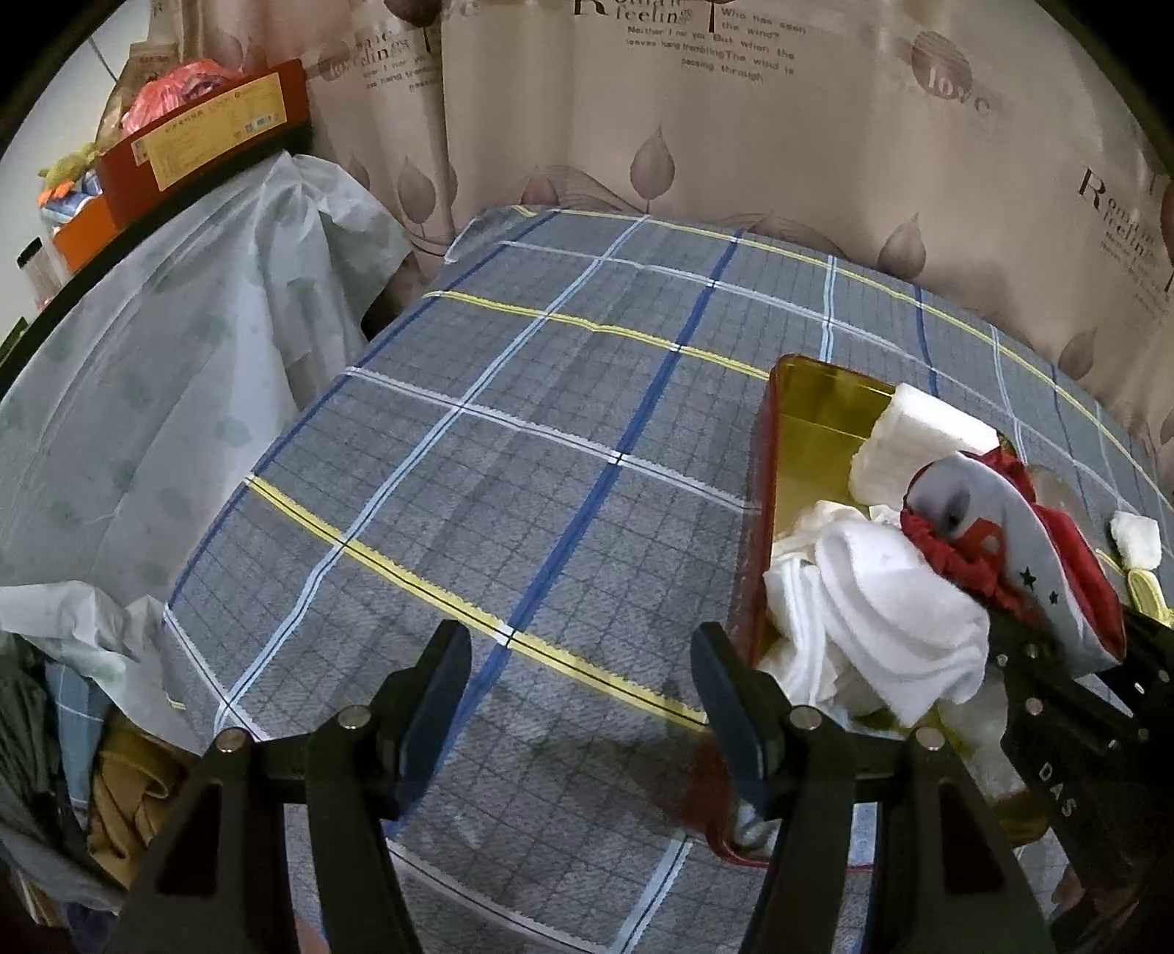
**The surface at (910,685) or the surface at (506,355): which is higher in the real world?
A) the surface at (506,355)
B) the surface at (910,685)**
B

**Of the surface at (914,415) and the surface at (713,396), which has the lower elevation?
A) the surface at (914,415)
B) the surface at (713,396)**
B

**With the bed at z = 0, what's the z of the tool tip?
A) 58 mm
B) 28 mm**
A

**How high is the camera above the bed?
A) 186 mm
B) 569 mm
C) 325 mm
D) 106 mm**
A

